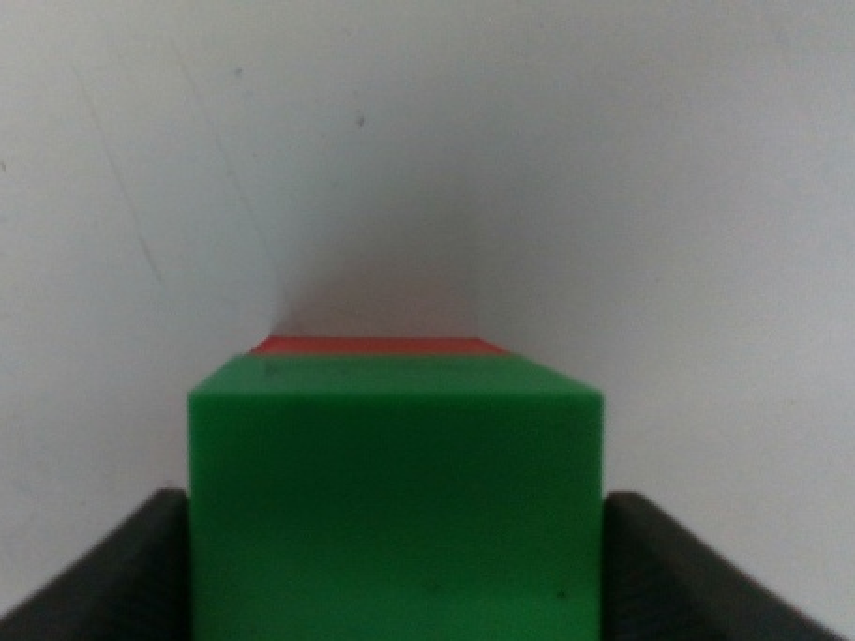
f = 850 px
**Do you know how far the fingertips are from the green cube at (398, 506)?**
2 cm.

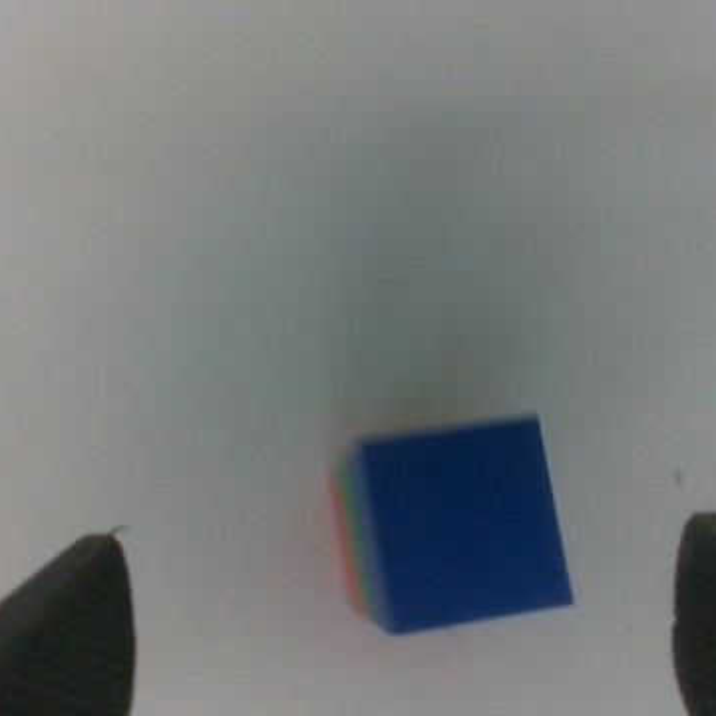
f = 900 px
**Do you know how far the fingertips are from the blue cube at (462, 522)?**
13 cm.

